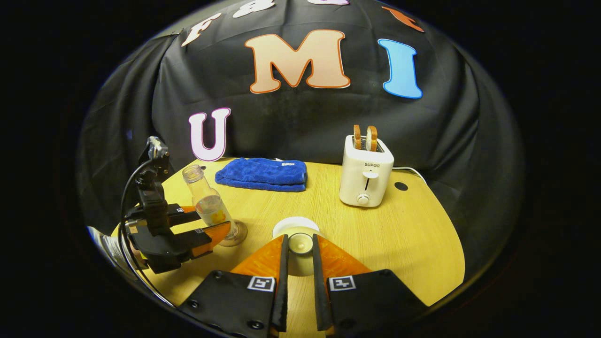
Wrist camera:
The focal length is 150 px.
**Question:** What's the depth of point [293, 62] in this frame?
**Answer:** 0.413 m

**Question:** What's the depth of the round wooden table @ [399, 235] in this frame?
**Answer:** 0.282 m

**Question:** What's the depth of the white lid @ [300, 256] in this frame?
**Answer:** 0.120 m

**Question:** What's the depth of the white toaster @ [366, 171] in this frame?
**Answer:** 0.331 m

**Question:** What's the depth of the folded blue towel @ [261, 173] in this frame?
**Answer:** 0.533 m

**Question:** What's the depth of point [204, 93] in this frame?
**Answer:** 0.515 m

